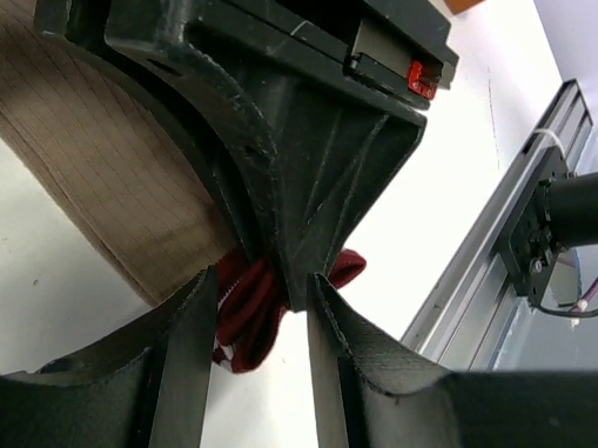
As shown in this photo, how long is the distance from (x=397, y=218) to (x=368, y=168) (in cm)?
13.8

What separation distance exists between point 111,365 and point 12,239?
0.090 m

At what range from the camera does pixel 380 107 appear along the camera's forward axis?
5.00 inches

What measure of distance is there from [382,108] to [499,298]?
0.916 ft

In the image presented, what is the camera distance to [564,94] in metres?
0.585

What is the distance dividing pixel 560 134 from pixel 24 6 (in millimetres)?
550

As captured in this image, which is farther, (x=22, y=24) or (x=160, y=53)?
(x=22, y=24)

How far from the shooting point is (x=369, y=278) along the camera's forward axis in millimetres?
256

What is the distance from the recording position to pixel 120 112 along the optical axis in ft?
0.552

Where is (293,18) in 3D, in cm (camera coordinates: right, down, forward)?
(-0.1, -4.1, 9.1)

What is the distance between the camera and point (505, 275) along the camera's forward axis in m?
0.373

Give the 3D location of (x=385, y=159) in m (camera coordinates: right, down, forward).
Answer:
(0.029, -0.021, 0.153)

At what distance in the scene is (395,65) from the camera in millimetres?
123

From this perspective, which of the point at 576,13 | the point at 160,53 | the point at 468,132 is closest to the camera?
the point at 160,53

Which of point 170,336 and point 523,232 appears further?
point 523,232

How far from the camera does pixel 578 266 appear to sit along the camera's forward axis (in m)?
0.491

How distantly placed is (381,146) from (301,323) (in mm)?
100

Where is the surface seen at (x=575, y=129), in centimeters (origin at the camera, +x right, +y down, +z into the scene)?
(34.2, -11.6, 58.0)

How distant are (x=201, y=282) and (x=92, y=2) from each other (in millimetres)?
73

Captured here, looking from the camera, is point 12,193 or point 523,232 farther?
point 523,232

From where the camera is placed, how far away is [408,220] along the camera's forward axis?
0.959 ft

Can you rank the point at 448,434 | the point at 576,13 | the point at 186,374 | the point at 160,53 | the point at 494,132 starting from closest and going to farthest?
the point at 448,434 → the point at 160,53 → the point at 186,374 → the point at 494,132 → the point at 576,13

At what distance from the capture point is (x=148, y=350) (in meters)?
0.081
